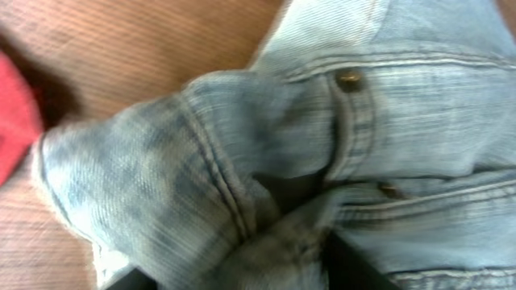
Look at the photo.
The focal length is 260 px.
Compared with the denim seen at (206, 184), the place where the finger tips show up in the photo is lower.
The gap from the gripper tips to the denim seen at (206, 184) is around 37 millimetres.
